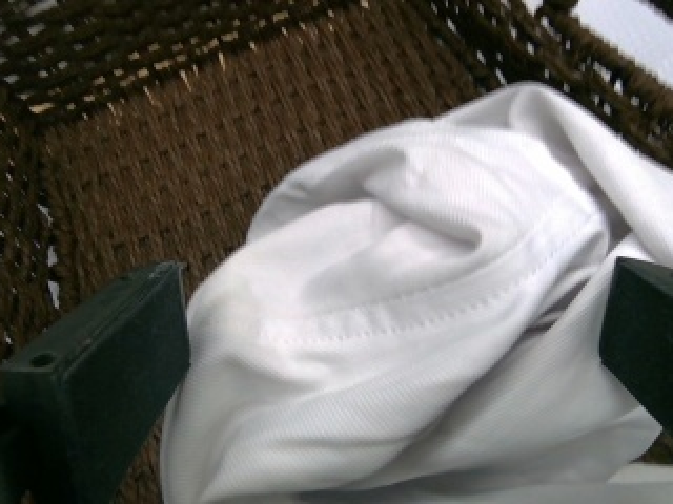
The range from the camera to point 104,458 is 65 mm.
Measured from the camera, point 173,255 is 225 mm away.
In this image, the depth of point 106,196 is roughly 244 mm.
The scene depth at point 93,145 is 261 mm.
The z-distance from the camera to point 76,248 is 233 mm.
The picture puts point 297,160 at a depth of 242 mm.
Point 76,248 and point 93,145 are 66 mm apart.
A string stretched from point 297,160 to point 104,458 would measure 194 mm.
